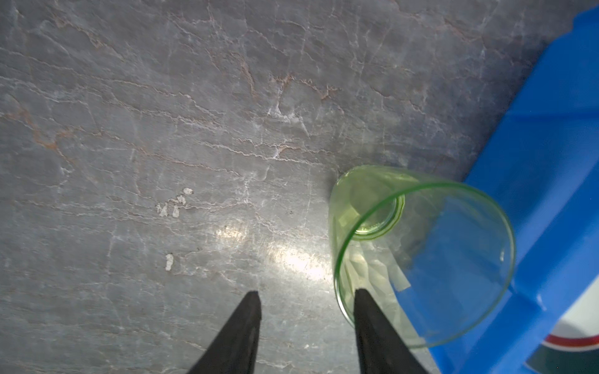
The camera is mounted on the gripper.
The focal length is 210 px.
Is point x=256, y=147 less than 14 inches away from where the picture was taken? Answer yes or no.
Yes.
Depth check: is point x=520, y=25 in front of point x=349, y=335 from the camera's point of view? Answer yes or no.
Yes.
At what distance from the camera does point x=71, y=34 appear? Round it. Say it as you would aloud.
Six inches.
distance camera point x=243, y=190
Round it. Say it as you would aloud.
Seven inches.
